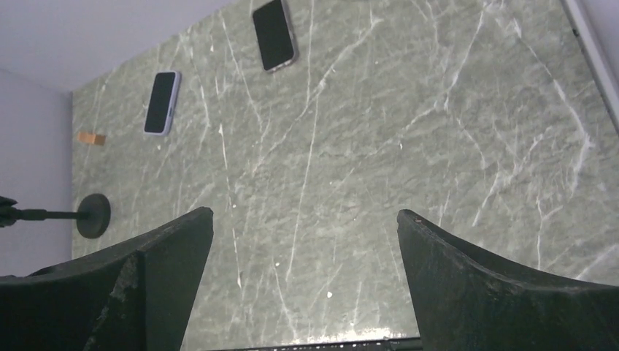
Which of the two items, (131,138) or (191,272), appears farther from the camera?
(131,138)

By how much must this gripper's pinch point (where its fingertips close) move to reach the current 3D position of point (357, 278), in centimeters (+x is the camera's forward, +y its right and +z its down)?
(34.9, 7.2, 14.5)

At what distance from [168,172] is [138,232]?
0.152 metres

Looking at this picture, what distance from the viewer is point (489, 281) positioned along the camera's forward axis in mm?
68

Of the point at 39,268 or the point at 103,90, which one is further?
the point at 103,90

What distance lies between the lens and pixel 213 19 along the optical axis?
71.0 centimetres

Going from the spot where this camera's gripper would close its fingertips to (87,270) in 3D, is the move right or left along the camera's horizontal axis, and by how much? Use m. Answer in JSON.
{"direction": "left", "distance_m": 0.048}

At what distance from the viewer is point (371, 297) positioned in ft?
1.591

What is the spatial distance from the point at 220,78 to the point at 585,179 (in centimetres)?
65.0

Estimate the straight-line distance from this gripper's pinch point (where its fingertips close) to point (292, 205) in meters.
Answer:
0.416

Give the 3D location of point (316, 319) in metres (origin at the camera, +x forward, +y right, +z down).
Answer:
(0.514, 0.002, 0.237)

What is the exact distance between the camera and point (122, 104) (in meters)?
0.795

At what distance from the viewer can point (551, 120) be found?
0.425m

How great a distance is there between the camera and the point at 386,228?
0.492 meters

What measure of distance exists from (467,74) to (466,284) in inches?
18.78

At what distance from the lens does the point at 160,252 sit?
3.95 inches

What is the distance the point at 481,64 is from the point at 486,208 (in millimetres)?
213

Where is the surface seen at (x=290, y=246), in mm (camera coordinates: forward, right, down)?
(552, -42, 125)

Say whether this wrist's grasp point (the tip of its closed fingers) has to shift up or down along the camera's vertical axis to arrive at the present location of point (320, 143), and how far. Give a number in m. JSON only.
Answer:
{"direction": "up", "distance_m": 0.072}

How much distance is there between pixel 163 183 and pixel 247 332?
1.200 ft

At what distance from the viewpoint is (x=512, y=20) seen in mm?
462

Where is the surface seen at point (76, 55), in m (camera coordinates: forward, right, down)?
(0.782, -0.597, -0.294)

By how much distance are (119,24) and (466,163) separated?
0.780 metres

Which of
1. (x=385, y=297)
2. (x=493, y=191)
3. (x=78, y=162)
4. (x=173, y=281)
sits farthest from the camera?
(x=78, y=162)

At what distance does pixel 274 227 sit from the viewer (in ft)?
1.873

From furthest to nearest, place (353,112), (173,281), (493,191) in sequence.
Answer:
(353,112) → (493,191) → (173,281)
